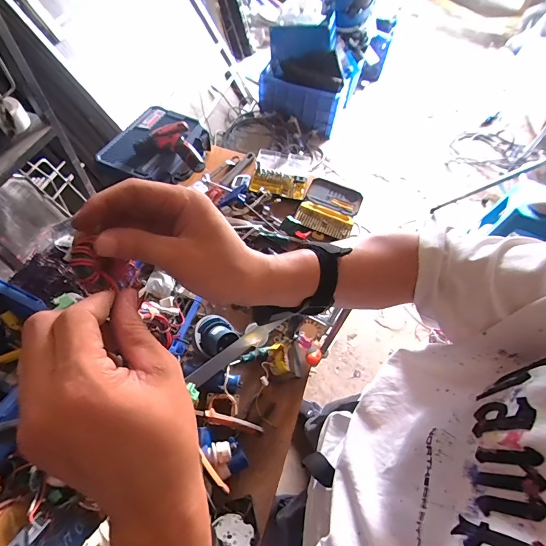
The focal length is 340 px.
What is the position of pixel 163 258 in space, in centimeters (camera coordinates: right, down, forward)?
(-7.2, -1.0, 22.6)

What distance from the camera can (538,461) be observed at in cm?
22.0

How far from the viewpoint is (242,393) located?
82.2 centimetres

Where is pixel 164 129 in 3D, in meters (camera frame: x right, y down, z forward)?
(-0.353, -0.470, 1.115)

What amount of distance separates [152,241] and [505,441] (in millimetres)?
285

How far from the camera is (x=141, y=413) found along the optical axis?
16.3 centimetres

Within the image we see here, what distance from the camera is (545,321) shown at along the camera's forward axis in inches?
10.68

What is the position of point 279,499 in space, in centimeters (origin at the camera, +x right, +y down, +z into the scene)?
(2.6, 84.1, 126.4)

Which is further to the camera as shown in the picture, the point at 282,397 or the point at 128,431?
the point at 282,397

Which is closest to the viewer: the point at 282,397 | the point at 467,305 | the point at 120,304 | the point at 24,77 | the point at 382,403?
the point at 120,304

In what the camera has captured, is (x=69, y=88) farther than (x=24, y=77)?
Yes

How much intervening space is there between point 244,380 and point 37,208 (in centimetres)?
109.6

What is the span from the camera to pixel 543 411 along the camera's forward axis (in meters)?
0.23

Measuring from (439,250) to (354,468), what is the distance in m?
0.28

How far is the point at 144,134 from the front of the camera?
1142 mm

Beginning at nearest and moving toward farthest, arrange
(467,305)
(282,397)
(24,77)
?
(467,305), (282,397), (24,77)

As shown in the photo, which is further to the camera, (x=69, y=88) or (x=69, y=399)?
(x=69, y=88)

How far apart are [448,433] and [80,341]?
31.0 cm

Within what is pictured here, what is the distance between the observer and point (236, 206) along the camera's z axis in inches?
44.34

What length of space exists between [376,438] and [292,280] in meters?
0.28

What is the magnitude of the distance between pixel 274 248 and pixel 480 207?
2.10 metres

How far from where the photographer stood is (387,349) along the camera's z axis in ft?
5.53

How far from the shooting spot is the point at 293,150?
2448 mm
